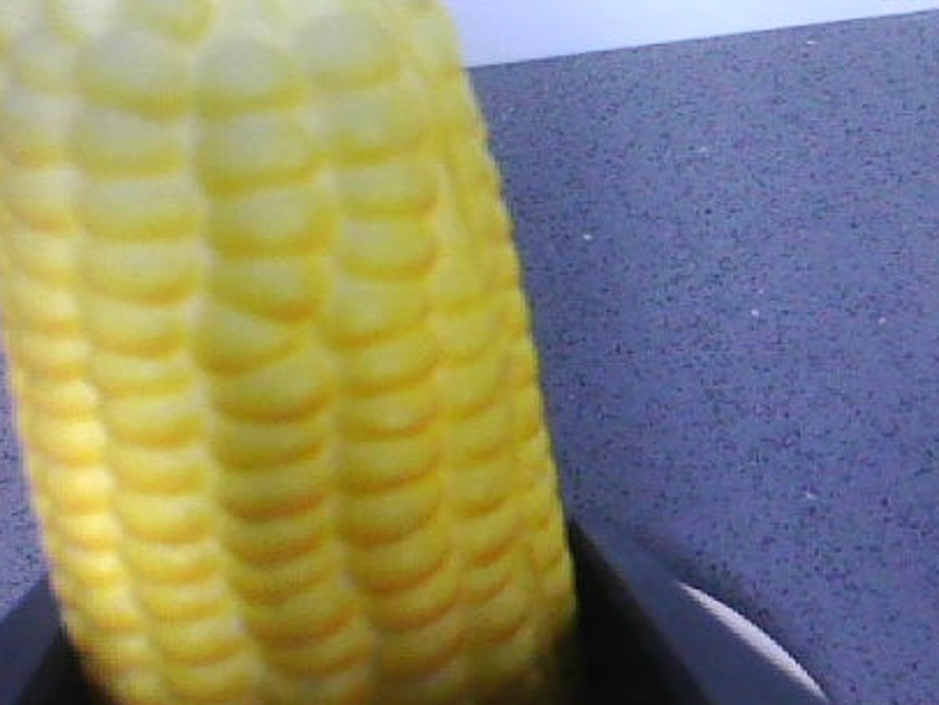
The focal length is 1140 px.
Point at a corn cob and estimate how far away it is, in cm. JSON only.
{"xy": [253, 262], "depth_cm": 7.9}
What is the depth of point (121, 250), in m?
0.080
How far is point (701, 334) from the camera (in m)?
0.470
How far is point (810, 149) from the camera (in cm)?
50.5
